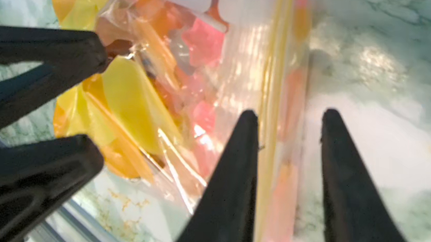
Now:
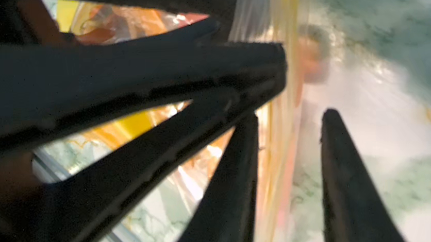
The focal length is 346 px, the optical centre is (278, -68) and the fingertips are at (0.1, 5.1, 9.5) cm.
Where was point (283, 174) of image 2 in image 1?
[285, 208]
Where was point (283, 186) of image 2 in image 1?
[286, 219]
